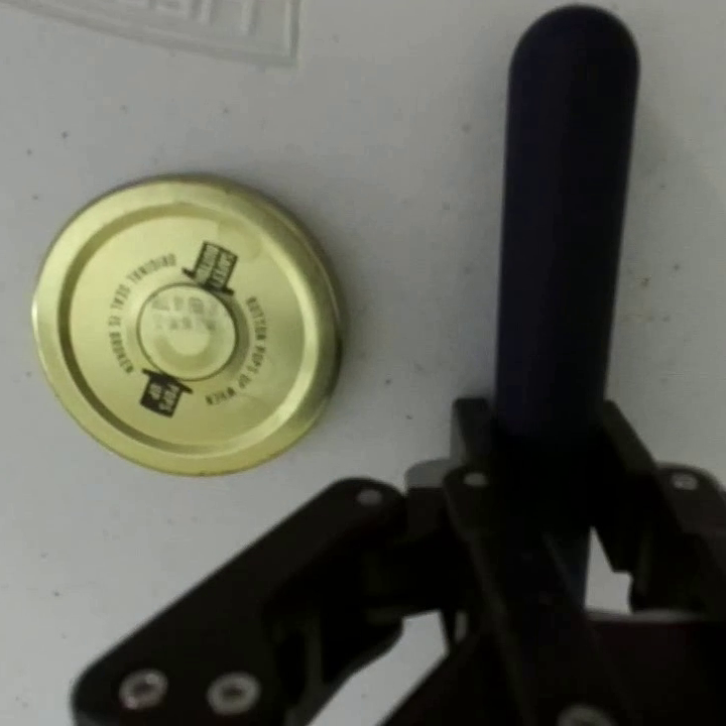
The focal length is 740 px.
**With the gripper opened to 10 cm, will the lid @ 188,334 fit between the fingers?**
Yes

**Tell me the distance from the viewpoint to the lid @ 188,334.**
~0.16 m

